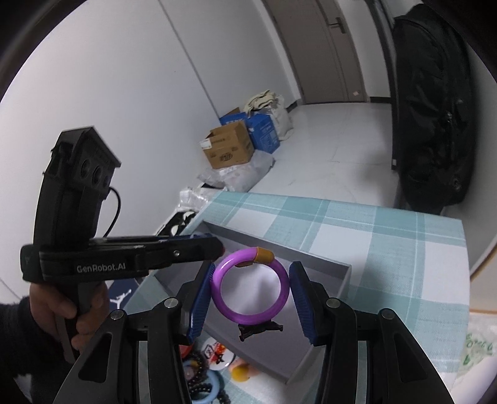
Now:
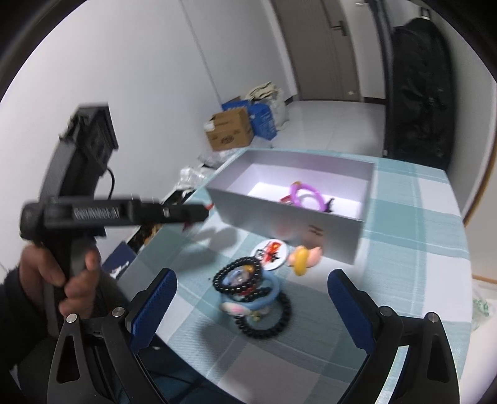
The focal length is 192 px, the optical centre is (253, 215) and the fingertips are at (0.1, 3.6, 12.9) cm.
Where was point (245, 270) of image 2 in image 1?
[192, 364]
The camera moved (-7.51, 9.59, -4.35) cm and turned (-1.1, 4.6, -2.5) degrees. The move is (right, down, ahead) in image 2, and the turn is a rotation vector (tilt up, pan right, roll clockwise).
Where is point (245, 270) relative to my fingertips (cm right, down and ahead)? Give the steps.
In image 1: (192, 364)
Lens distortion: too large to triangulate
Depth ≈ 19.0 cm
Right of the camera ≈ -0.8 cm
Down from the camera ≈ 5.6 cm
Offset = (right, down, depth) − fingertips = (-0.8, 5.6, 19.0) − (0.1, 3.6, 12.9) = (-0.9, 2.0, 6.1) cm
Would closing now pinch that exact spot? no
